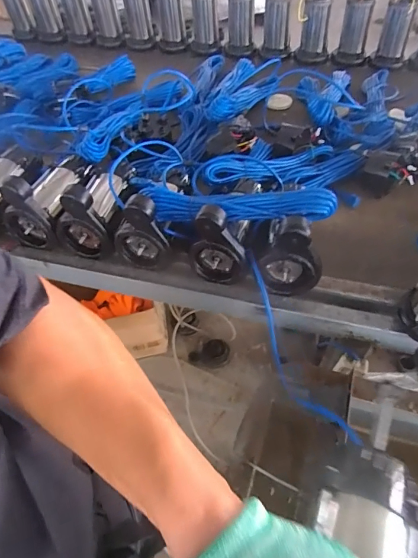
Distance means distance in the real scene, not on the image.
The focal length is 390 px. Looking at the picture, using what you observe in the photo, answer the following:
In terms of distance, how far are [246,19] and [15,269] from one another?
4.593 feet

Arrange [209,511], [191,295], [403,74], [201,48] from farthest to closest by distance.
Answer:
[201,48] > [403,74] > [191,295] > [209,511]

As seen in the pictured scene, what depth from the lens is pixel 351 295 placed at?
729mm

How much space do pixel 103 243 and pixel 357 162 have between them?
2.010 ft

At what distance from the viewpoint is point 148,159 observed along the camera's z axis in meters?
0.981

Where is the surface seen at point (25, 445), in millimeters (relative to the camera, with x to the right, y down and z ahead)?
(-155, 142, 320)

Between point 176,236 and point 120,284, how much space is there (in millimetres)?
155

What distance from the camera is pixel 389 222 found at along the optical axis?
851mm

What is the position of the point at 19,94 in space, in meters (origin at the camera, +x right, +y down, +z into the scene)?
(-0.585, -0.564, 1.256)

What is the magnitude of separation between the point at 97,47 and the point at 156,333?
1145 mm

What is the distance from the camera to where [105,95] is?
4.331 ft

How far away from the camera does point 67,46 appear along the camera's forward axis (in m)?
1.645

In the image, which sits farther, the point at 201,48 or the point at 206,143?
the point at 201,48

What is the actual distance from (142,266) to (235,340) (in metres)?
0.864

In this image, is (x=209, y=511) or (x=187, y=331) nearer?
(x=209, y=511)

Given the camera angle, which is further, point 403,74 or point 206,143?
point 403,74

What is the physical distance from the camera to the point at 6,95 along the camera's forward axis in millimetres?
1234

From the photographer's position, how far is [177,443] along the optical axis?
23.1cm

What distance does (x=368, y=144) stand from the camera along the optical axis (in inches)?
38.04

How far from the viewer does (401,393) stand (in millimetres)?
428

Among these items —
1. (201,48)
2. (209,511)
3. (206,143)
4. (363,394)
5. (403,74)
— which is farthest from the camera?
(201,48)

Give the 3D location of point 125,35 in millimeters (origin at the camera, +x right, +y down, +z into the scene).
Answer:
(-329, -955, 1615)

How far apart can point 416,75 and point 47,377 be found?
1.525 m
